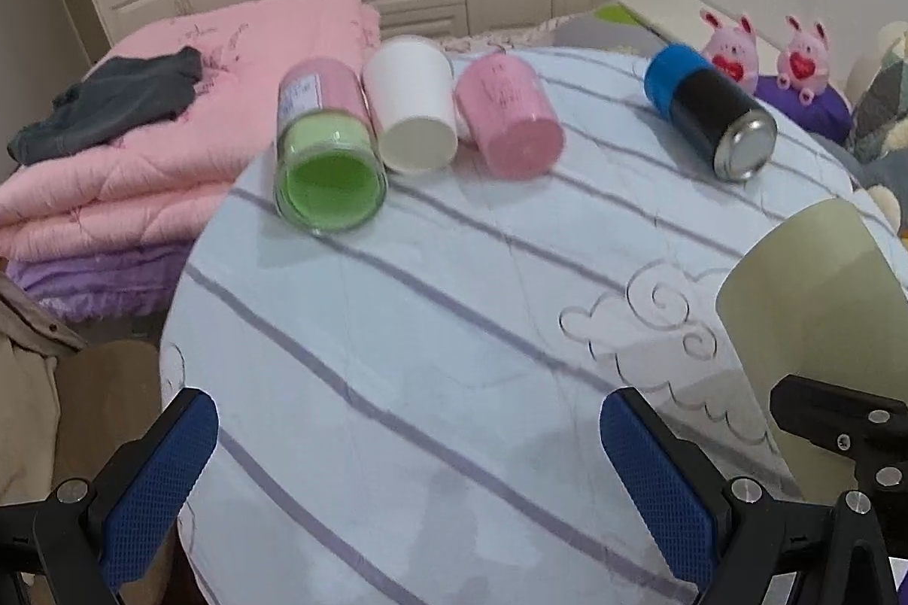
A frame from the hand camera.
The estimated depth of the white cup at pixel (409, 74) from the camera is 299 millimeters.
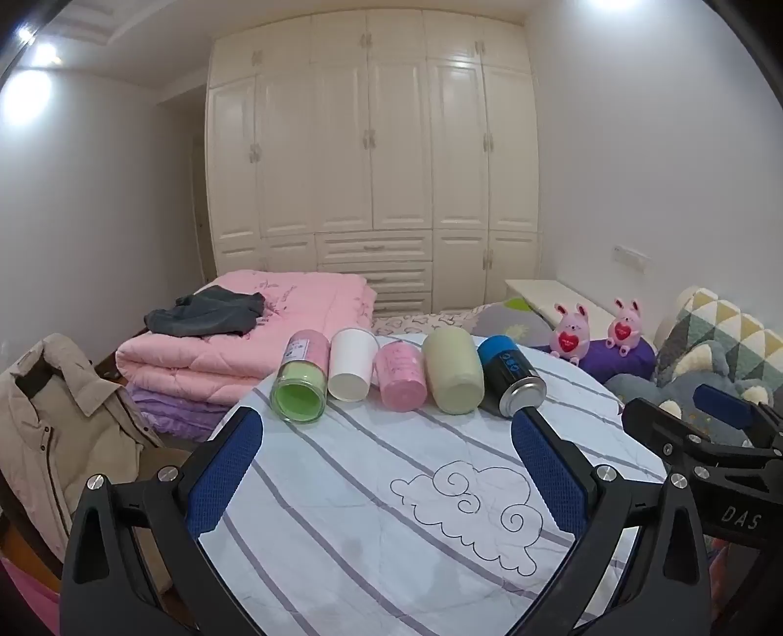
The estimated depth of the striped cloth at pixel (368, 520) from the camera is 222 millimeters.
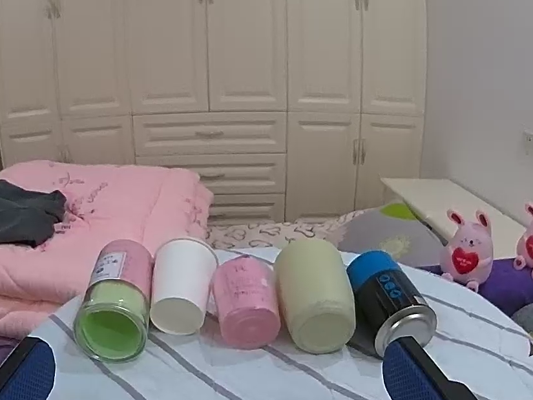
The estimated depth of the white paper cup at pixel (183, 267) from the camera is 396 millimeters.
